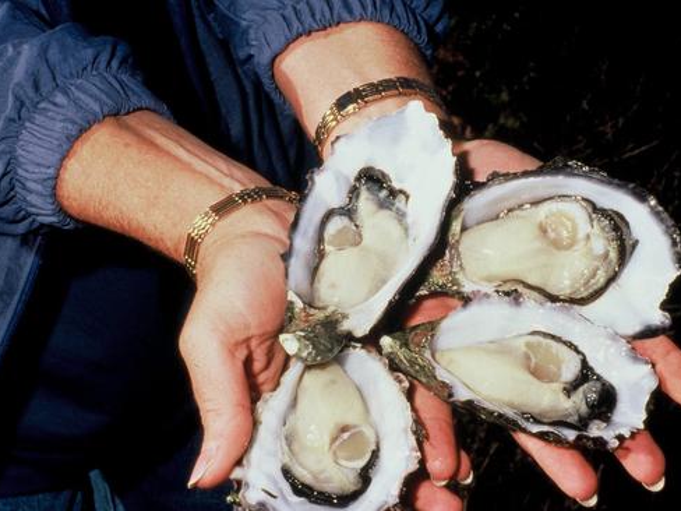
Input: Does the open oyster shell at column 529, row 370 measure less than 8 centimetres from side to side?
Output: Yes
Input: Give the 3D distance separating the open oyster shell at column 529, row 370 and the gold chain bracelet at column 367, row 98.
Output: 16.0 centimetres
Input: Length of the open oyster shell at column 529, row 370 (longest side)?
Output: 13.3 centimetres
